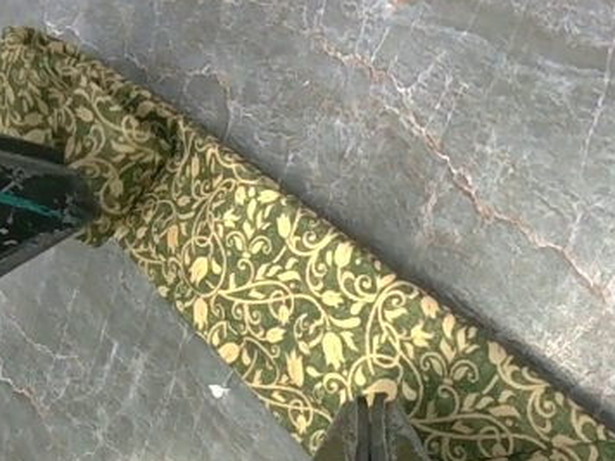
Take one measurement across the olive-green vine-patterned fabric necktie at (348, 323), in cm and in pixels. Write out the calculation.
Actual size ≈ 4.3 cm
Edges: (280, 419), (388, 269)
Size in pixels = √((388 − 280)² + (419 − 269)²) = 185 px
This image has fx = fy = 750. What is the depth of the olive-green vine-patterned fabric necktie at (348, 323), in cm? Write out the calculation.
Depth = focal length × actual size ÷ size in pixels = 750 × 4.3 ÷ 185 = 17.4 cm
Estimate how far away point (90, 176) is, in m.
0.194
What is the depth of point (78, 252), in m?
0.234
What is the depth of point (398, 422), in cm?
12.9
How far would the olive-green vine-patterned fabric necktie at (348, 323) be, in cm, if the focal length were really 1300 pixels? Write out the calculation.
Depth = focal length × actual size ÷ size in pixels = 1300 × 4.3 ÷ 185 = 30.2 cm
